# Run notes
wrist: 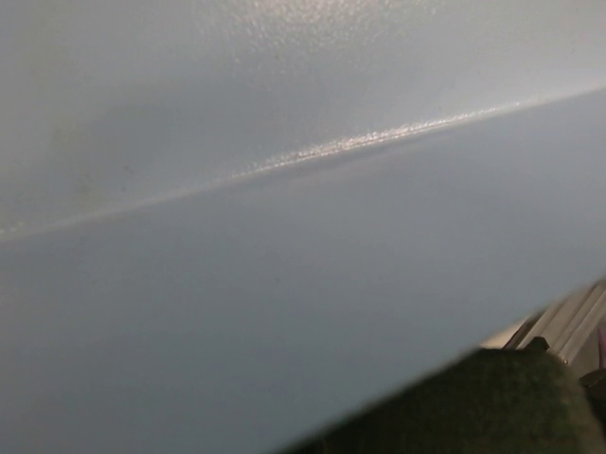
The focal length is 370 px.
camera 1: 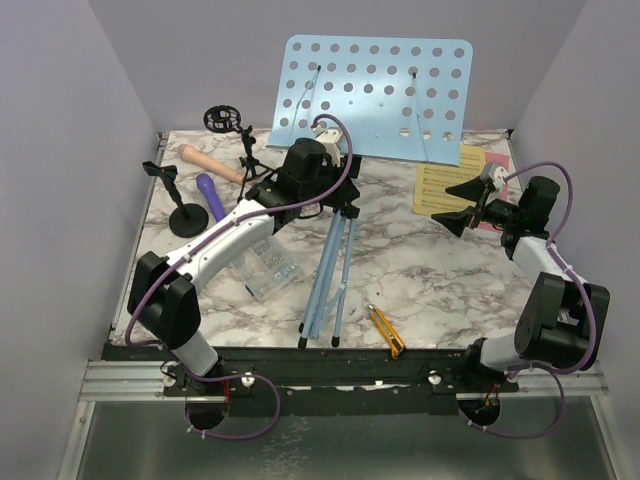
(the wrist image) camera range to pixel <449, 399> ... 3 centimeters.
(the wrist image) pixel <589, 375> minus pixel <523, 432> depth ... 40 centimeters.
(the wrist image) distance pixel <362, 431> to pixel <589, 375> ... 54 centimeters.
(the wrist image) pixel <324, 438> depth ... 3 centimeters.
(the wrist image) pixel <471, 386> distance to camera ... 3 centimeters.
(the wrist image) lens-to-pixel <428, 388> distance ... 3 centimeters.
